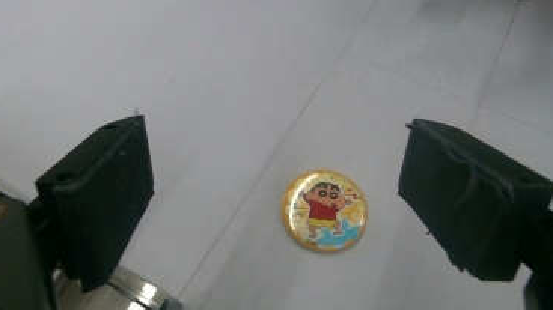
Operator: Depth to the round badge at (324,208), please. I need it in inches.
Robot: 6.6
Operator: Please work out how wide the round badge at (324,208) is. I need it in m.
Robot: 0.043
